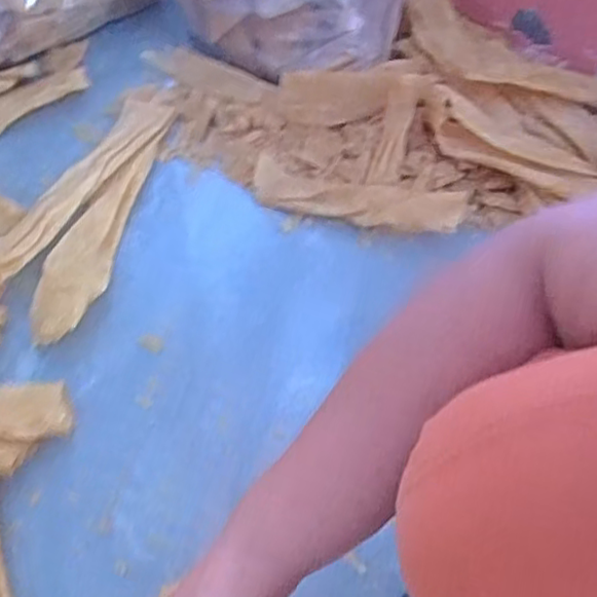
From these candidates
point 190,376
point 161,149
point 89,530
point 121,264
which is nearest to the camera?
point 89,530

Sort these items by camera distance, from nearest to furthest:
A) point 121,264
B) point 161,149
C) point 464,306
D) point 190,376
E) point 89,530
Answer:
point 464,306 → point 89,530 → point 190,376 → point 121,264 → point 161,149

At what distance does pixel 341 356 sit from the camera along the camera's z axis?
75.5 cm

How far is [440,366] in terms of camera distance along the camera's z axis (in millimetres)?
314

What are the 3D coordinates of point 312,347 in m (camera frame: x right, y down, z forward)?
(0.016, 0.056, 0.759)

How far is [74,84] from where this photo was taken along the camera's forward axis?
3.174 feet

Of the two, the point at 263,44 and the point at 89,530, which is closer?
the point at 89,530

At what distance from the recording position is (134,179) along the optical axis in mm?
897

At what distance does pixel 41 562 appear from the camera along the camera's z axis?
609mm

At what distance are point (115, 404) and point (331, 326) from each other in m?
0.257

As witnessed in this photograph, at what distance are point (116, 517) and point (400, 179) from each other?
54.3 centimetres

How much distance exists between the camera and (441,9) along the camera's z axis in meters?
1.043

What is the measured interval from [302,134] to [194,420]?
0.442 metres

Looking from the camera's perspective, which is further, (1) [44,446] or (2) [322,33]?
(2) [322,33]

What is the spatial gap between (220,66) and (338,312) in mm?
463

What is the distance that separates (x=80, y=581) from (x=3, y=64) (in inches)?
30.09

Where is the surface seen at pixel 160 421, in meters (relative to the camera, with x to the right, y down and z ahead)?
(-0.147, 0.130, 0.702)

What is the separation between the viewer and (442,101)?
2.874ft

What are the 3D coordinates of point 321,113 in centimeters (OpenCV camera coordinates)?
(3.1, -26.1, 91.8)

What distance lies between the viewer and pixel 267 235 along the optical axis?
2.777ft

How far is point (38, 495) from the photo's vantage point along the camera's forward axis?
2.119 ft

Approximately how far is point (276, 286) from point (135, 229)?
0.697ft

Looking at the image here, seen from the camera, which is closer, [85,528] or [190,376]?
[85,528]
